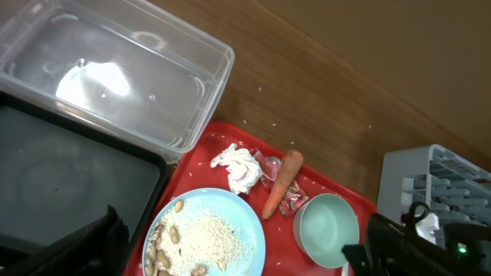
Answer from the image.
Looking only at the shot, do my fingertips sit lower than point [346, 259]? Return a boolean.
False

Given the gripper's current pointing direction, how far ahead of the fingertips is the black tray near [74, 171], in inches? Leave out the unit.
9.0

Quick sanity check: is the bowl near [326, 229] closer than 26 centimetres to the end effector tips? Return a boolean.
False

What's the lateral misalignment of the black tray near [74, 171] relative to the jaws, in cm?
25.0 to the left

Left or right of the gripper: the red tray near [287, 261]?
right

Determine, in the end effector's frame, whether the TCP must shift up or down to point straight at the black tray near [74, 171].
down

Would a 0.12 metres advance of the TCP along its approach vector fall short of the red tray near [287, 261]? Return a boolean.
True

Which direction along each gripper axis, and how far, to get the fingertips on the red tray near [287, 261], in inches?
2.8 to the right, 12.0 down, 8.6 forward

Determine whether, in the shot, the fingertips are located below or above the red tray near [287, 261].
Above

